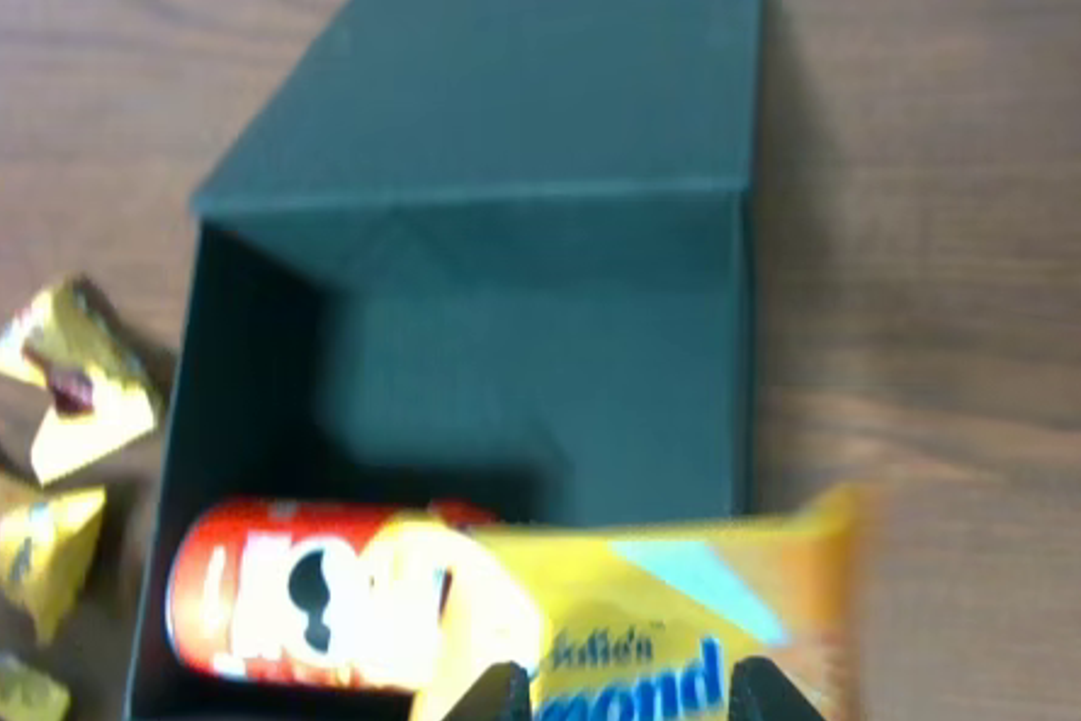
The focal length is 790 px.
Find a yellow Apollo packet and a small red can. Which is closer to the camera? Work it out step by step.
Yellow Apollo packet: pixel (57, 350), depth: about 34.4 cm
Small red can: pixel (312, 581), depth: about 25.8 cm
Compare the depths: 25.8 < 34.4
Closer: small red can
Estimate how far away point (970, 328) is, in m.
0.30
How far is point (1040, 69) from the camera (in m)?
0.32
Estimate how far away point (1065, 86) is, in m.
0.32
